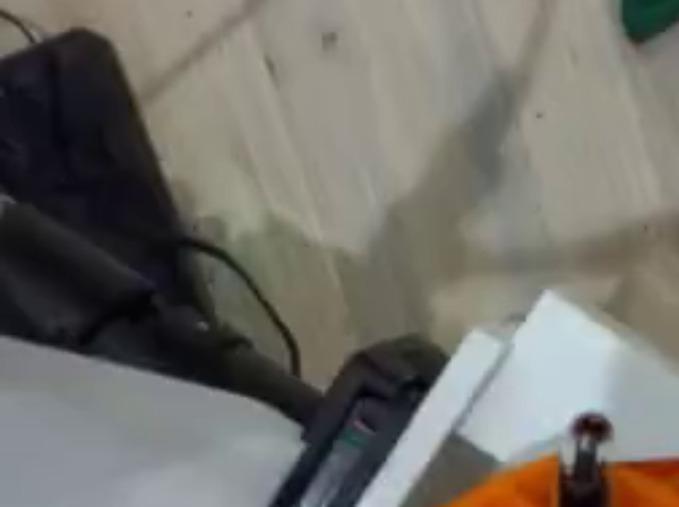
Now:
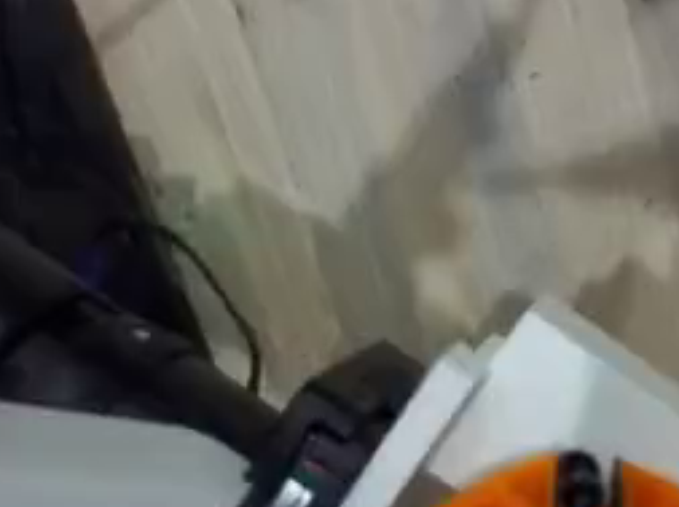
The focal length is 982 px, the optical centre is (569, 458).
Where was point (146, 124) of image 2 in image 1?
[184, 169]
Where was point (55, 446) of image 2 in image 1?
[143, 395]
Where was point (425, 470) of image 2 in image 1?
[457, 434]
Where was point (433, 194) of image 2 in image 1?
[447, 225]
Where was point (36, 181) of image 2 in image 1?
[83, 220]
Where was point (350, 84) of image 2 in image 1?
[371, 128]
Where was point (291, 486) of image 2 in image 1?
[340, 446]
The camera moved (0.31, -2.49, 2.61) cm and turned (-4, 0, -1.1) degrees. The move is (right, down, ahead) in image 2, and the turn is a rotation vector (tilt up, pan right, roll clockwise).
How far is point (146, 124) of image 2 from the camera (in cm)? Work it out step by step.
Match in image 1: (184, 169)
Lens distortion: small
With the camera's turn undone = (184, 169) rotated by (4, 0, 1.1) degrees = (181, 85)
Shift in y = 85 - 124 = -39 px
Pixels from centre = 85 - 458 = -373 px
Depth = (focal length * move down - pixels from centre * move ahead) / shift = (982 * (-2.49) - (-373) * 2.61) / (-39) = (-2445.18 - (-973.53)) / (-39) = -1471.65 / (-39) = 37.7 cm
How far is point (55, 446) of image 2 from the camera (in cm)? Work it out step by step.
Match in image 1: (143, 395)
Lens distortion: small
With the camera's turn undone = (143, 395) rotated by (4, 0, 1.1) degrees = (142, 317)
Shift in y = 317 - 446 = -129 px
Pixels from centre = 317 - 458 = -141 px
Depth = (focal length * move down - pixels from centre * move ahead) / shift = (982 * (-2.49) - (-141) * 2.61) / (-129) = (-2445.18 - (-368.01)) / (-129) = -2077.17 / (-129) = 16.1 cm
